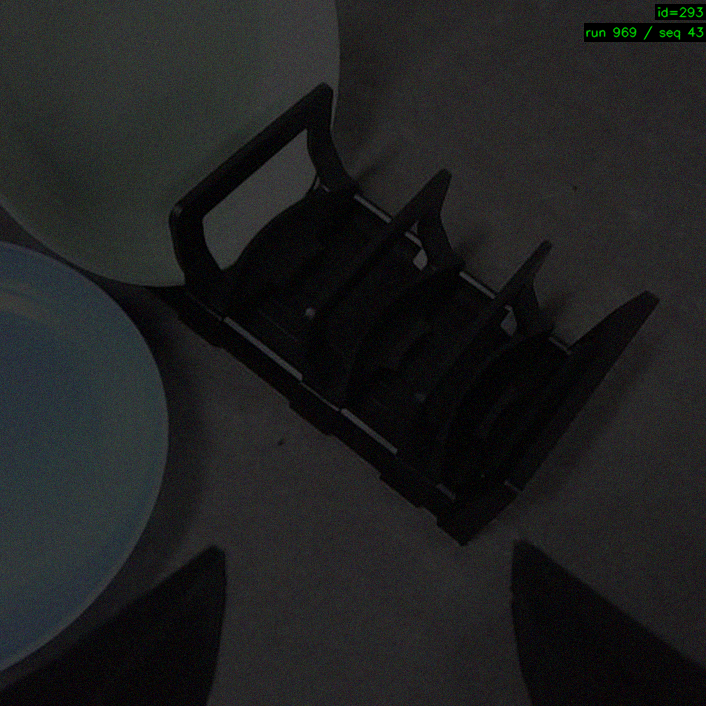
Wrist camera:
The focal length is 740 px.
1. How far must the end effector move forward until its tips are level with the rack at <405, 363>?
244 mm
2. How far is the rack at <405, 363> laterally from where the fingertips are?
19 mm right
